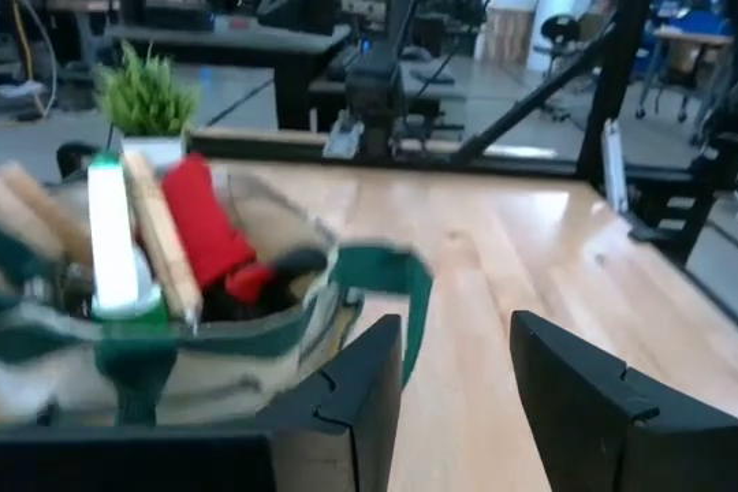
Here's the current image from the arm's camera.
**Question:** Are my finger tips less than 69 mm off from the wooden handle located at (170, 264)?
**Answer:** no

**Question:** how much do we translate the arm in the plane normal to the approach direction to target the bag located at (70, 369)
**Answer:** left 133 mm, then down 39 mm

**Question:** Quick check: fingertips to the bag located at (70, 369), along the approach axis, how far?
**Answer:** 36 mm

